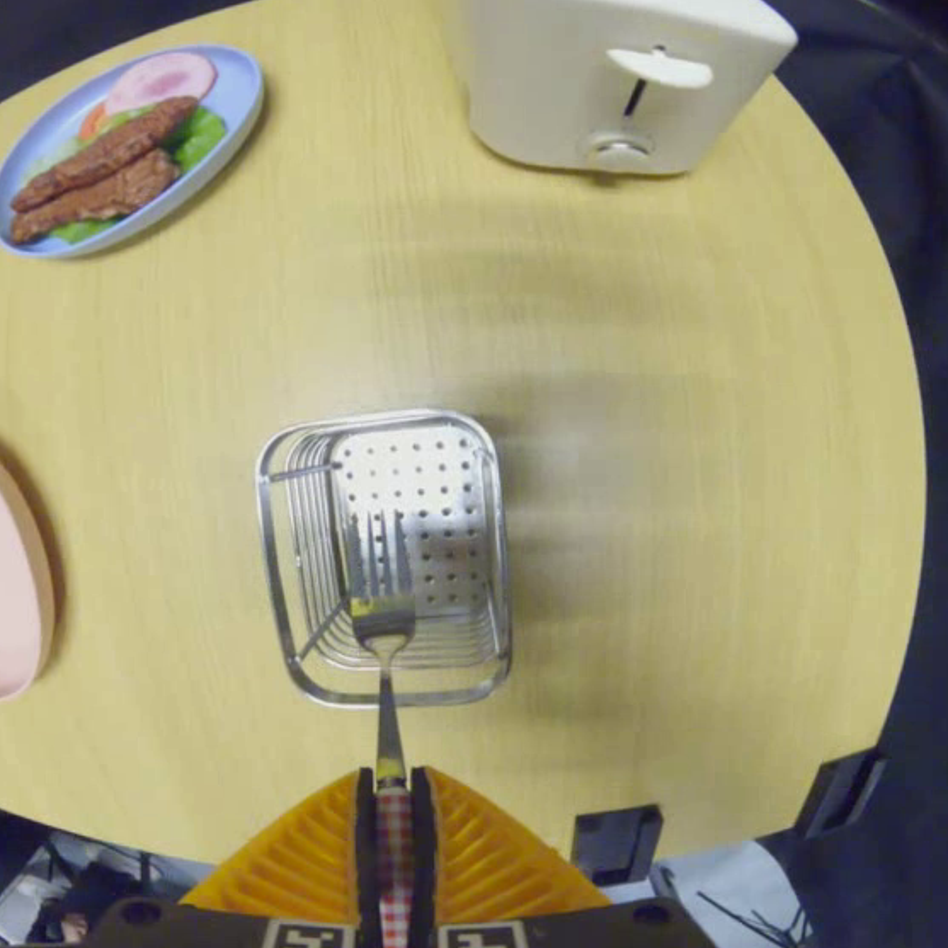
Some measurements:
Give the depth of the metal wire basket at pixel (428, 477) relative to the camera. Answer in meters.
~0.257 m
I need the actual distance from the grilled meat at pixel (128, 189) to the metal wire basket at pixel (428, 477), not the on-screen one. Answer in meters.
~0.251 m
